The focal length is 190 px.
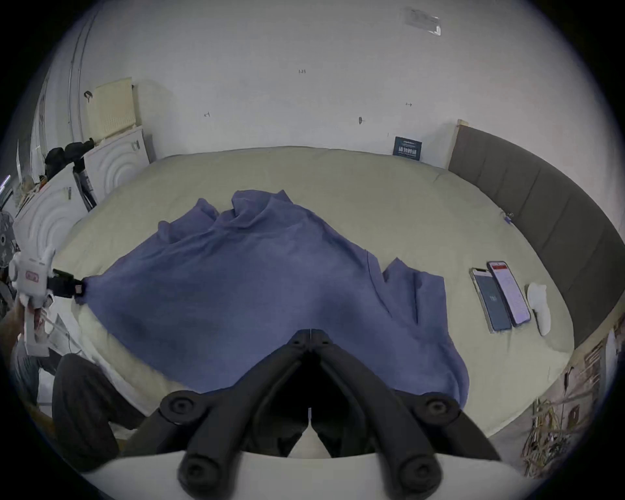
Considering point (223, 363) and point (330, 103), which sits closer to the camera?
point (223, 363)

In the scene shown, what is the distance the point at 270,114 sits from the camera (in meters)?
0.874

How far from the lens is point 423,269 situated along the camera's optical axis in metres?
0.290

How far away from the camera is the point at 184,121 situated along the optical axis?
0.882 metres

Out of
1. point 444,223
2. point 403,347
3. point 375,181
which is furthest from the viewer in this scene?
point 375,181

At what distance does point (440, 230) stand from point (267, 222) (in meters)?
0.387

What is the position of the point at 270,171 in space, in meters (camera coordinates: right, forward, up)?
(-0.147, 0.604, 0.279)

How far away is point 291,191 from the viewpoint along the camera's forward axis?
0.476 m

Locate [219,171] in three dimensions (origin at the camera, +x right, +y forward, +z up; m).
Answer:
(-0.366, 0.628, 0.312)

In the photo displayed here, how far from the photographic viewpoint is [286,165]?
2.137 ft

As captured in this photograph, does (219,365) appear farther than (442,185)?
No

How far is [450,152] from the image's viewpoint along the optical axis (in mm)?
825

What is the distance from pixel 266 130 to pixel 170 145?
32.47 inches

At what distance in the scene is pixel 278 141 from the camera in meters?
0.982

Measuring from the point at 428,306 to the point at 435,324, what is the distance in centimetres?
2.8

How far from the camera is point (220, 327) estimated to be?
0.634ft

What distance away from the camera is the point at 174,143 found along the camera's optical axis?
990mm

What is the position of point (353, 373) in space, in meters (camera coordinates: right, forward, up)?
(0.016, 0.064, -0.050)

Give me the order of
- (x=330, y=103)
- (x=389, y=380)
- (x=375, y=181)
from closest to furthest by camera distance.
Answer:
1. (x=389, y=380)
2. (x=375, y=181)
3. (x=330, y=103)

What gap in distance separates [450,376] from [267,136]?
125.8cm

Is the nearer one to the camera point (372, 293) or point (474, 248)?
point (372, 293)

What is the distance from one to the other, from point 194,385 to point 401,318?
267 millimetres

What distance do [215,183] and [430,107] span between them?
1.182m
